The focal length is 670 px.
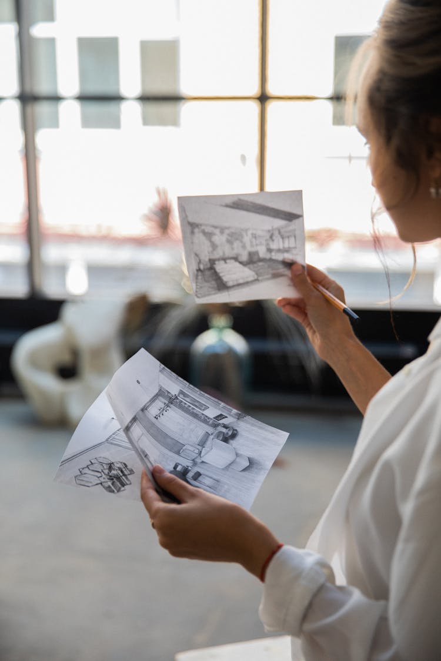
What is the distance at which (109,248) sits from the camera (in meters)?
3.62

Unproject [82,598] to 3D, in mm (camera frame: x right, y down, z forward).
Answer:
(-402, 778, 1944)

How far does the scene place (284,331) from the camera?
342 centimetres

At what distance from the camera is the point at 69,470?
89cm

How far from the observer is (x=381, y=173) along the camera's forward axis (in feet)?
2.44

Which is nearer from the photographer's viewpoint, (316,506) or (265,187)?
(316,506)

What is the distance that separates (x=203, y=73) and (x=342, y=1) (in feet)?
2.40

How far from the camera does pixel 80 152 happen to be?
349cm

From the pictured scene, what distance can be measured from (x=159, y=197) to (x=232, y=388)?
0.96 metres

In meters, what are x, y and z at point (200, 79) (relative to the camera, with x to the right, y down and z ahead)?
(-0.10, -1.25, 3.32)

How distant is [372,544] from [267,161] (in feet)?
9.27

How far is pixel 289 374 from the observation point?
3475 mm

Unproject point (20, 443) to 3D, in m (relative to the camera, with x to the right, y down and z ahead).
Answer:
(-0.89, 0.50, 2.98)

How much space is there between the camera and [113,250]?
3615 mm

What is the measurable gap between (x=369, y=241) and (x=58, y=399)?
5.71 feet

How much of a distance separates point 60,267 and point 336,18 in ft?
6.22

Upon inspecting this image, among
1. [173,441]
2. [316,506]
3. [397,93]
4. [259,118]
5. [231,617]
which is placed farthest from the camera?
[259,118]

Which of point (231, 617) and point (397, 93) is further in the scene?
point (231, 617)

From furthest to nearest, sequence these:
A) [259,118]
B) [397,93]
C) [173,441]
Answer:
[259,118], [173,441], [397,93]

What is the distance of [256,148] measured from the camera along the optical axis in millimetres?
3314

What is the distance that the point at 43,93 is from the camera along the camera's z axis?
11.4 feet

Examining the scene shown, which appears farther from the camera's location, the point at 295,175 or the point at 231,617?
the point at 295,175

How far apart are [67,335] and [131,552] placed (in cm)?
139
